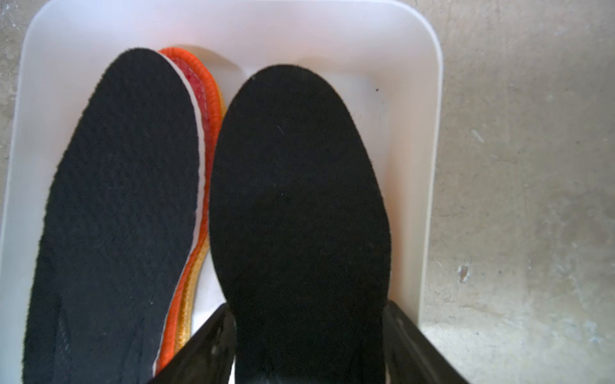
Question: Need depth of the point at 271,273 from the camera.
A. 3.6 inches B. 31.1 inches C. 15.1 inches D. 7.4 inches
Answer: A

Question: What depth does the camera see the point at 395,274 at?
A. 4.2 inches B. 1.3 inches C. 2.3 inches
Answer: A

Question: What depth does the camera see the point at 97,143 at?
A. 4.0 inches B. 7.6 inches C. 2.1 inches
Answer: A

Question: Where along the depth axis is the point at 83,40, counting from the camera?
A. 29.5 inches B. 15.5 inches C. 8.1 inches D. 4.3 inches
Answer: D

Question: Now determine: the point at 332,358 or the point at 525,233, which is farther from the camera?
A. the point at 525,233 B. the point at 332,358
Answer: A

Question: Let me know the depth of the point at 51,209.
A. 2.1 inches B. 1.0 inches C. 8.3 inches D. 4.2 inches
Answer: D

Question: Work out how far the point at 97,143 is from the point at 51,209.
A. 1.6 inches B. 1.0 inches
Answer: A

